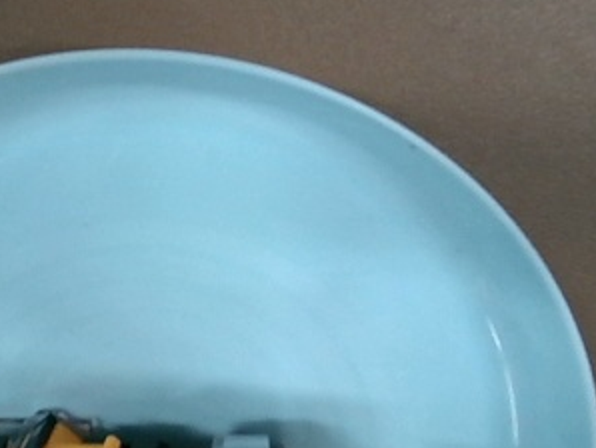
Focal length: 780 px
Operator: I'd like the distance from the camera to the spot at (x=347, y=435). Answer in mm. Roughly is fine.
Robot: ~173 mm.
Operator: I'd like the distance from the camera to the spot at (x=323, y=395). Answer in mm. Roughly is fine.
Robot: ~170 mm.
Operator: Please report the distance between the lens and the spot at (x=337, y=365). Answer in mm. Roughly is fine.
Robot: ~168 mm.
